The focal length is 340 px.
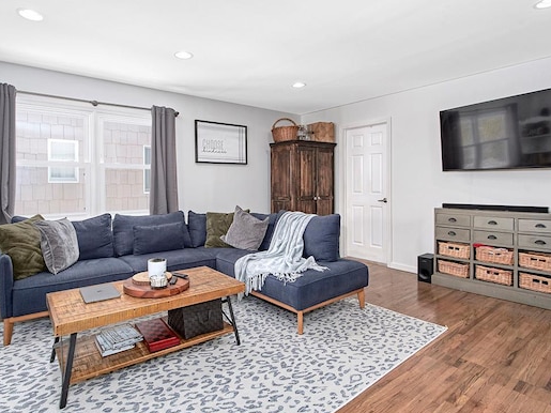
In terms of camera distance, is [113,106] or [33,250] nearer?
[33,250]

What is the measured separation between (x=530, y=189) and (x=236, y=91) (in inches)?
140

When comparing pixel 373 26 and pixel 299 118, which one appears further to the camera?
pixel 299 118

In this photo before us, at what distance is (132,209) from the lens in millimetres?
4242

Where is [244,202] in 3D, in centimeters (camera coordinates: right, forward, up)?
(-50, 537, 6)

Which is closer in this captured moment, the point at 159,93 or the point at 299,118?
the point at 159,93

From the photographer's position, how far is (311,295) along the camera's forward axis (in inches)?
112

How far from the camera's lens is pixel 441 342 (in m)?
2.68

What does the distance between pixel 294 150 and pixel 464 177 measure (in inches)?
88.4

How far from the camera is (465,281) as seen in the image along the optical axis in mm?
3965

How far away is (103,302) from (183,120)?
3.15 metres

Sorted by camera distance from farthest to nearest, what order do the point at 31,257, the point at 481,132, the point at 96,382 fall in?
the point at 481,132 > the point at 31,257 > the point at 96,382

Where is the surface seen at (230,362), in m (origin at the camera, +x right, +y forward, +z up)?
(-0.31, 2.31, -1.05)

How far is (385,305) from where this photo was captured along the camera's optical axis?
3474mm

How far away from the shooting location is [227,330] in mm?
2527

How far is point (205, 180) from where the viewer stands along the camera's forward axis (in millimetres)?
4920

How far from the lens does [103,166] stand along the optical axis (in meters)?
3.97

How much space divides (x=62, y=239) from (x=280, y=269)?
6.44 feet

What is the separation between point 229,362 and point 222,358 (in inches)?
2.8

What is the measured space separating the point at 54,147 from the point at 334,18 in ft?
10.4

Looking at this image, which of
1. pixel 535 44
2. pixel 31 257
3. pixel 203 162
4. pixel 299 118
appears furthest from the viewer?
pixel 299 118

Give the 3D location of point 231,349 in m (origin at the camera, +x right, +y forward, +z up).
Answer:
(-0.32, 2.48, -1.03)

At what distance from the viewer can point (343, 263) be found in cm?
325
